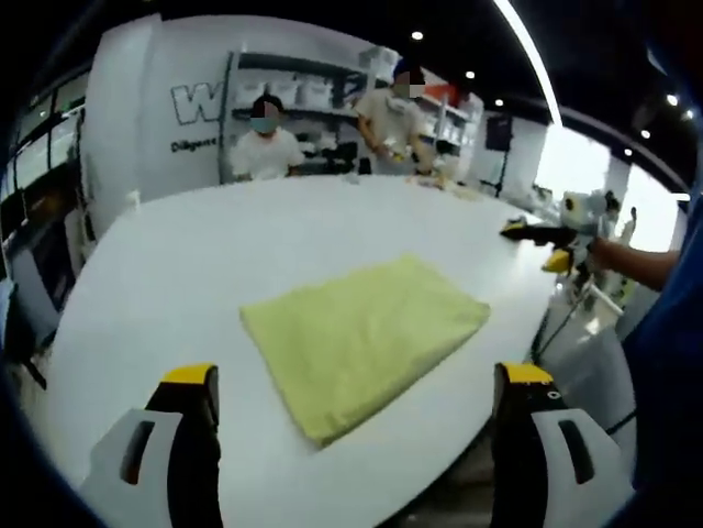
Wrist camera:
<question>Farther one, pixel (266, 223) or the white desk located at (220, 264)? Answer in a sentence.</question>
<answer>Looking at pixel (266, 223) and the white desk located at (220, 264), the one further back is pixel (266, 223).</answer>
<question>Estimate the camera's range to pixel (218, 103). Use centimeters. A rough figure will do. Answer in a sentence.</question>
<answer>Pixel (218, 103) appears at a camera distance of 171 cm.</answer>
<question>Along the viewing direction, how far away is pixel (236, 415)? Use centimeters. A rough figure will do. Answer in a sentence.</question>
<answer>In this image, the depth of pixel (236, 415) is roughly 18 cm.</answer>
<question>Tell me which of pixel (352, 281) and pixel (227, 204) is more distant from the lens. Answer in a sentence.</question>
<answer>Looking at pixel (352, 281) and pixel (227, 204), the one further back is pixel (227, 204).</answer>
